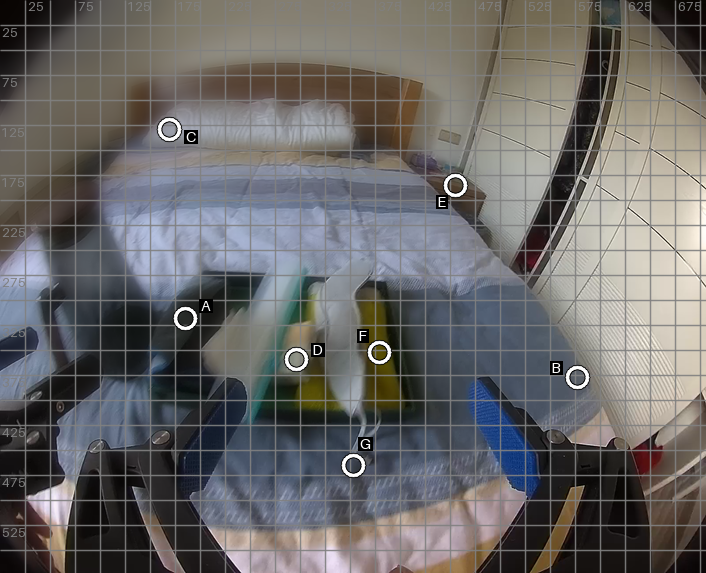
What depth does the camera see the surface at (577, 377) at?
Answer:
363 mm
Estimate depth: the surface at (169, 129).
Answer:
889 mm
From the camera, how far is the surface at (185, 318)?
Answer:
272 mm
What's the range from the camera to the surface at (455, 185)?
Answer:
1430 mm
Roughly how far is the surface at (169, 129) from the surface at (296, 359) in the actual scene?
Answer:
1348 mm
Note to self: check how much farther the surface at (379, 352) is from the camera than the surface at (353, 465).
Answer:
100 mm
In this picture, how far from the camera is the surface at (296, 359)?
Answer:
286 mm
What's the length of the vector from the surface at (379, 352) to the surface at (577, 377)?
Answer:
383 mm
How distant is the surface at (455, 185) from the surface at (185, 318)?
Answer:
1554 mm
